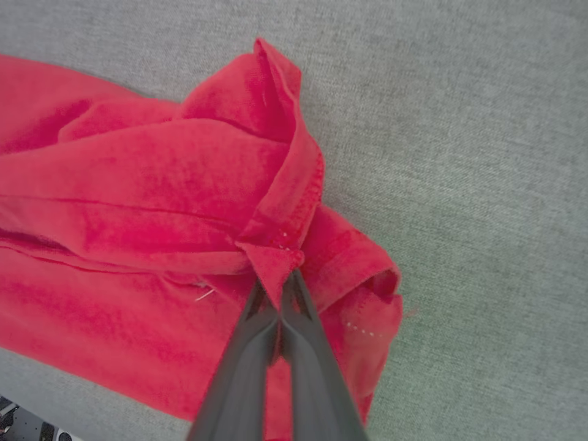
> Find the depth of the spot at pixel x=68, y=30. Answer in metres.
0.137
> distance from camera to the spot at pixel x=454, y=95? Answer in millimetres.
120
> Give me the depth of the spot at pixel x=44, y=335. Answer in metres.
0.144
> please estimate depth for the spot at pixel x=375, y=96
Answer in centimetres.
12.2
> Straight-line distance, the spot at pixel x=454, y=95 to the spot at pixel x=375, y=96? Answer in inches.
1.2
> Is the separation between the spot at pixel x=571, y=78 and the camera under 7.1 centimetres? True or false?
False.
